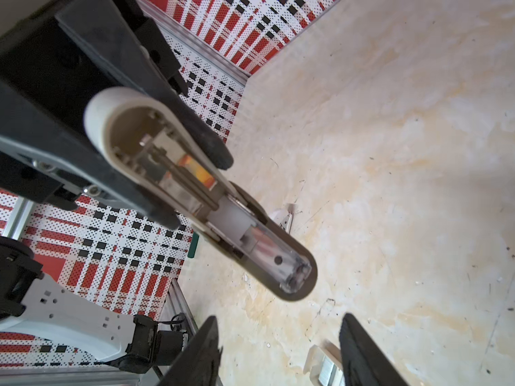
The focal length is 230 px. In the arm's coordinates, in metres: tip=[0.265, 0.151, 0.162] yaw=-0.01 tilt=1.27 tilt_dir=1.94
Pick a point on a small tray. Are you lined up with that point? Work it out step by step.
Small tray: pixel (312, 357)
Where the gripper would land if lowered vertically: (430, 350)
Gap right in the picture ≈ -0.113 m
Gap up in the picture ≈ 0.002 m
Picture right, in the arm's axes = (cos(yaw), sin(yaw)) = (cos(-0.01), sin(-0.01)) = (1.000, -0.010)
Picture up, in the arm's axes = (-sin(yaw), cos(yaw)) = (0.010, 1.000)
Move = gap right × picture right + gap up × picture up = -0.113 × (1.000, -0.010) + 0.002 × (0.010, 1.000) = (-0.113, 0.003) m
Goal = tip + move = (0.265, 0.151) + (-0.113, 0.003) = (0.152, 0.154) m
Length of the move = √((-0.113)² + 0.003²) = 0.113 m
Lined up (within 0.02 m)? 0.113 ≥ 0.02, so no
